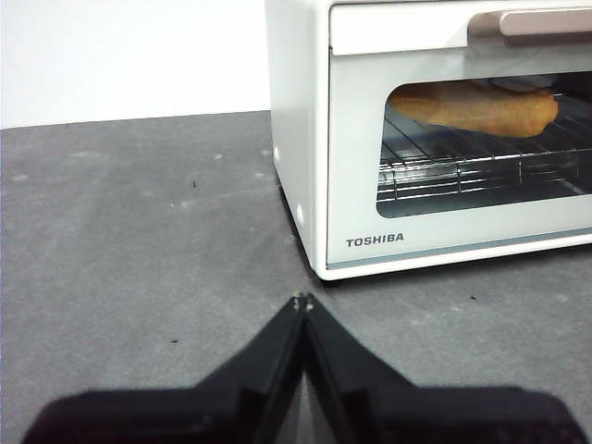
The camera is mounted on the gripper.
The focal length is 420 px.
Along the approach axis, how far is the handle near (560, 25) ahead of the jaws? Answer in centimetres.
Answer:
Approximately 11.7 cm.
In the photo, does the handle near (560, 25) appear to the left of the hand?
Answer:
no
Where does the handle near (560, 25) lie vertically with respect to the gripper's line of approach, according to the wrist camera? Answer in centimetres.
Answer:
About 8.9 cm up.
